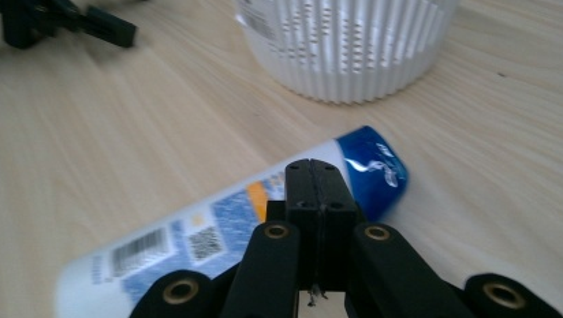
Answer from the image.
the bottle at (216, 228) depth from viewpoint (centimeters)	13.3
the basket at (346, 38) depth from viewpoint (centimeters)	15.6
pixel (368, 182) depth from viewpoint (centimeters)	13.8
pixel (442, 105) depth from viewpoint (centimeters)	19.0
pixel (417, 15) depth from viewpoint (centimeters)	15.0
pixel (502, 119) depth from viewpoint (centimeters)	17.8
